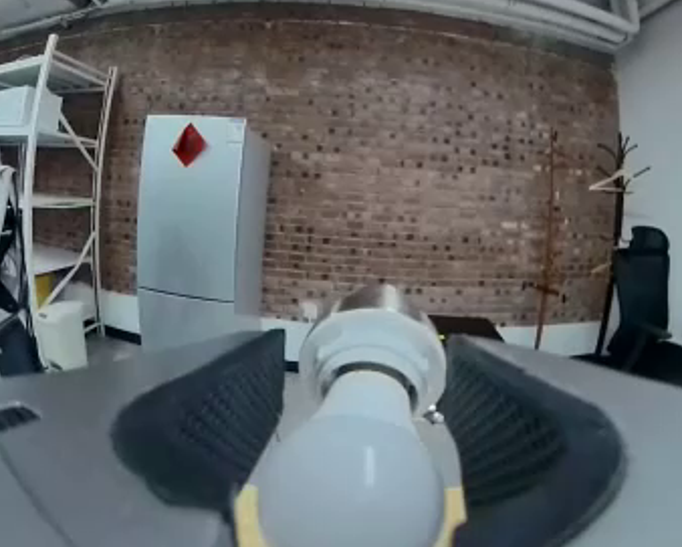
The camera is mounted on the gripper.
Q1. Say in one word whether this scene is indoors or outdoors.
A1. Indoors

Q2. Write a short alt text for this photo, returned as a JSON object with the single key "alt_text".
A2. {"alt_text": "A gripper holding a white light bulb, with a fridge, shelving and coat racks along the far side of the room."}

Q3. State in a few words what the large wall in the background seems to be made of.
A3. Reddish-brown brick

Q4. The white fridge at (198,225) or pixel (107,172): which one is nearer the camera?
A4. The white fridge at (198,225).

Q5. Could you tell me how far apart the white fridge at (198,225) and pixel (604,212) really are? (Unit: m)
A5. 2.8 m.

